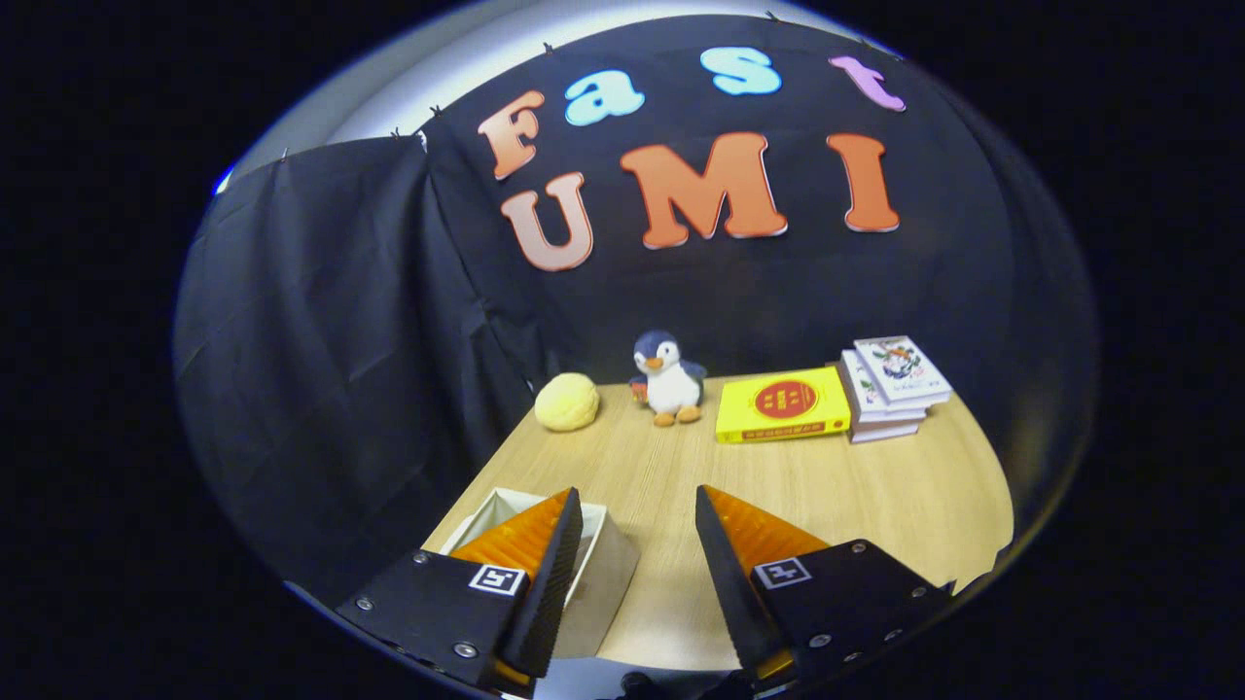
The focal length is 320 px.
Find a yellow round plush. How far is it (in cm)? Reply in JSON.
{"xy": [567, 402], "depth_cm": 74.8}
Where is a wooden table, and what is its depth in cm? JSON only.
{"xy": [876, 496], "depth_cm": 37.0}
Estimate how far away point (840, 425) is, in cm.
49.6
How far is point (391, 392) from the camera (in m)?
0.81
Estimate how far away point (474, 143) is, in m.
0.73
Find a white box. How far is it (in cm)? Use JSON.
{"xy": [609, 558], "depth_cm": 32.2}
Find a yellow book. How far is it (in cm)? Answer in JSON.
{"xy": [781, 405], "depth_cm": 59.5}
